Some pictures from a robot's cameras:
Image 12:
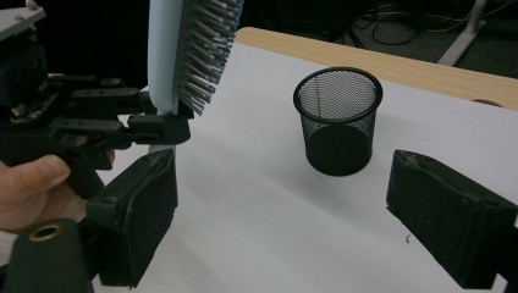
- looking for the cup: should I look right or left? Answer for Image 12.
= right
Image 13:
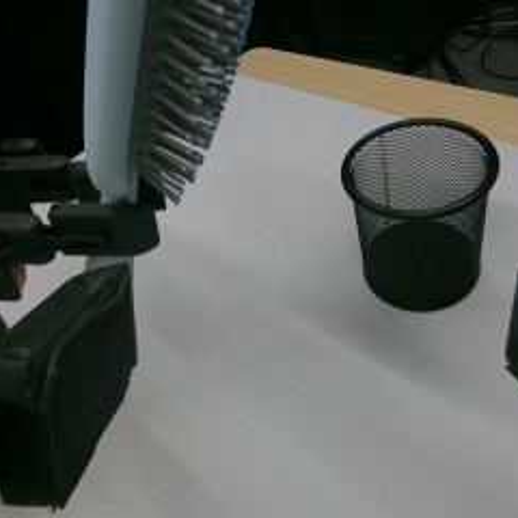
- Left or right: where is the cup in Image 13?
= right
